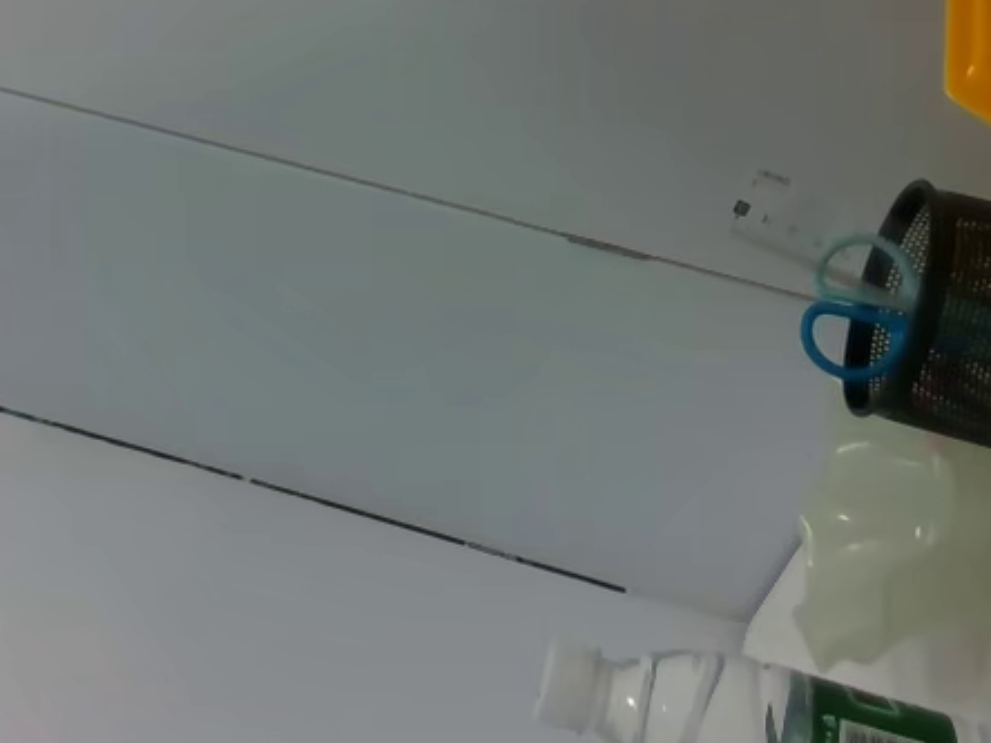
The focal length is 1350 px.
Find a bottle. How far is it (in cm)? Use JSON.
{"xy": [728, 721], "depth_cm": 50.3}
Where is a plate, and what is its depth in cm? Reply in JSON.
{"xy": [873, 529], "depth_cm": 66.8}
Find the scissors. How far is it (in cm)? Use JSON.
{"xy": [851, 320], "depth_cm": 48.7}
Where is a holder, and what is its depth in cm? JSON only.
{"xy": [974, 329], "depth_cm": 42.2}
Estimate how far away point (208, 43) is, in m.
0.745
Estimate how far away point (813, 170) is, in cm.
69.2
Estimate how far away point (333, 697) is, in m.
1.005
